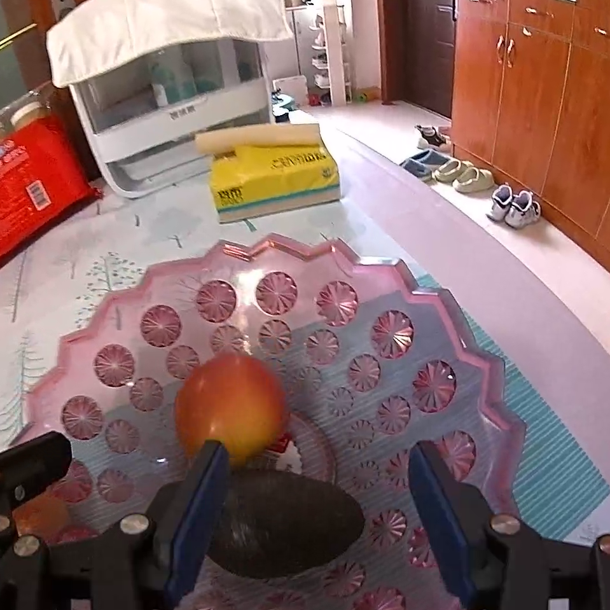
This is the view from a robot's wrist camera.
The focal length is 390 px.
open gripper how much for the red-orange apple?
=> approximately 0.06 m
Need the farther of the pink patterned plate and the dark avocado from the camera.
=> the pink patterned plate
